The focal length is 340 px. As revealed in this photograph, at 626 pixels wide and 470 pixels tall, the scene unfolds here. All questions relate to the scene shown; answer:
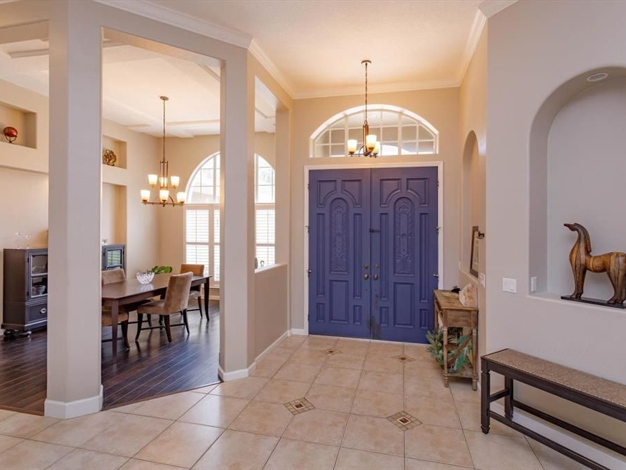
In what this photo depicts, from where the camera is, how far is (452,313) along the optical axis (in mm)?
3288

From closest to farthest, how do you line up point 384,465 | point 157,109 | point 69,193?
point 384,465 < point 69,193 < point 157,109

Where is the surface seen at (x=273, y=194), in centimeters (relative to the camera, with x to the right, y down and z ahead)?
(-84, -86, 722)

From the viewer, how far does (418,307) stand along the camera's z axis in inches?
175

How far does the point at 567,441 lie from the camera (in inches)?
88.8

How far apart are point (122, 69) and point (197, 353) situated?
3795 millimetres

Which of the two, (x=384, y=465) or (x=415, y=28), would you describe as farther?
(x=415, y=28)

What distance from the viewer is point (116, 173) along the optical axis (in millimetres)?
6745

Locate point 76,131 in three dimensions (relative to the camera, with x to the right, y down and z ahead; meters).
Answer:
(-1.89, -0.83, 2.77)

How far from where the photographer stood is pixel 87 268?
2812 millimetres

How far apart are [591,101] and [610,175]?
56 centimetres

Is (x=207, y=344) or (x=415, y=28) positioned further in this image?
(x=207, y=344)

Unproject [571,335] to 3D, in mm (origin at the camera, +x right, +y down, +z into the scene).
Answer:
(1793, 698, 2245)

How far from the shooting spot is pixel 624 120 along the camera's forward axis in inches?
87.2

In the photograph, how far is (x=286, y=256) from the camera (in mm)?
4781

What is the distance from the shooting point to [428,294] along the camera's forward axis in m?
4.43

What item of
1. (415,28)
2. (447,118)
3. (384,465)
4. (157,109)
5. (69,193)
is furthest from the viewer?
(157,109)

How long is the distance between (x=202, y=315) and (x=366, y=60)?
186 inches

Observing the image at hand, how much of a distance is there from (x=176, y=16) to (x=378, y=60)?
2150 mm

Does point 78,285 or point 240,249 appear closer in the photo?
point 78,285

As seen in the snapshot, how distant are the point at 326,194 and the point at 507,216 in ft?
8.48

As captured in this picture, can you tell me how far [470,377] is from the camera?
321cm

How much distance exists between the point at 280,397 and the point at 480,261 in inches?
88.5
